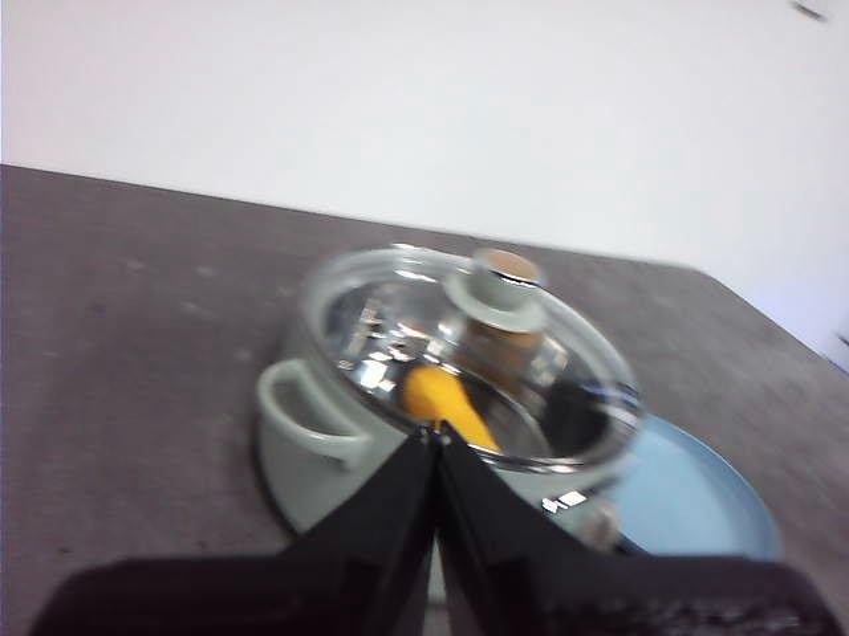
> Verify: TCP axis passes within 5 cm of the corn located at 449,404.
no
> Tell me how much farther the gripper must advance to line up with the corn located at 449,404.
The along-axis distance from the fingertips to the corn located at 449,404 works out to 26.0 cm.
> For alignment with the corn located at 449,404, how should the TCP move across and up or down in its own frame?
The alignment correction needed for the corn located at 449,404 in the gripper frame is 1.0 cm to the right and 13.3 cm down.
